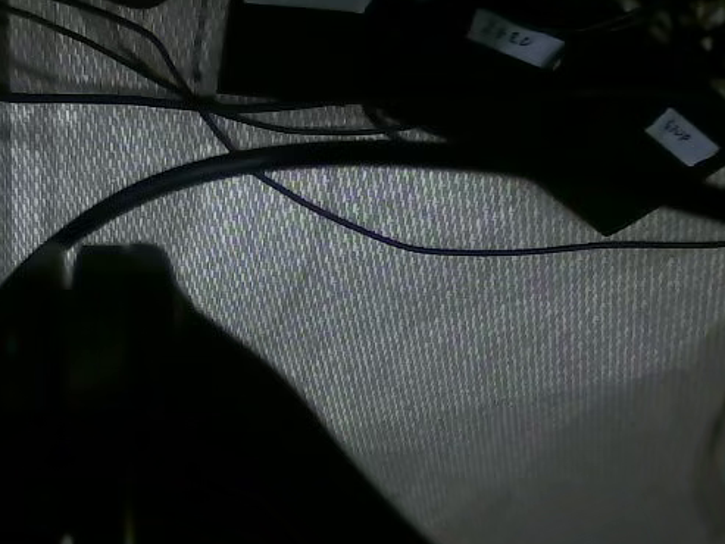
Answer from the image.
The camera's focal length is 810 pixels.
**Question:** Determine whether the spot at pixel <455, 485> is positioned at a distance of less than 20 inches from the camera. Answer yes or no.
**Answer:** No

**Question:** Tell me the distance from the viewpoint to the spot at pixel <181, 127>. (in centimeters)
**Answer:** 68 centimeters

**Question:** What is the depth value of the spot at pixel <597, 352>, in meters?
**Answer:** 0.90 meters

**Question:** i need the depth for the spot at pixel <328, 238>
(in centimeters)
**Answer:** 77 centimeters

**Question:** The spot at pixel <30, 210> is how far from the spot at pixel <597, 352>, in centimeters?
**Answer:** 58 centimeters

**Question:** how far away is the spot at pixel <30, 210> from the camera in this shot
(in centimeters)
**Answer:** 69 centimeters

